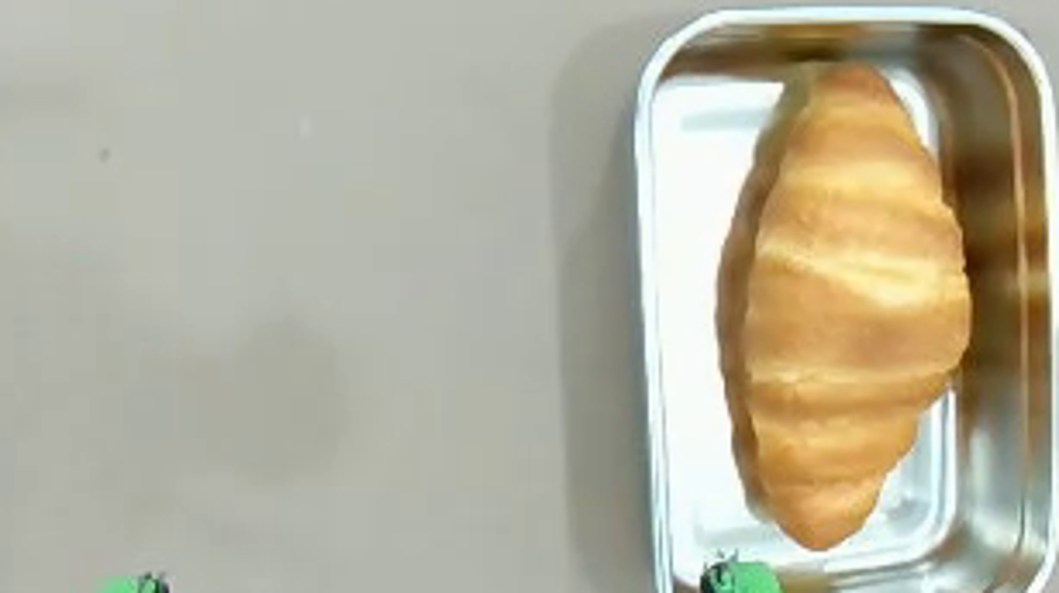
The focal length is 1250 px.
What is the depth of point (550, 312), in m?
0.381
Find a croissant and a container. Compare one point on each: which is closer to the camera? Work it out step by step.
Croissant: pixel (843, 291), depth ≈ 34.6 cm
Container: pixel (950, 556), depth ≈ 39.0 cm
Depths: 34.6 < 39.0
Closer to the camera: croissant
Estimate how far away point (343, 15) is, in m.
0.365
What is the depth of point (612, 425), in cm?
38.6
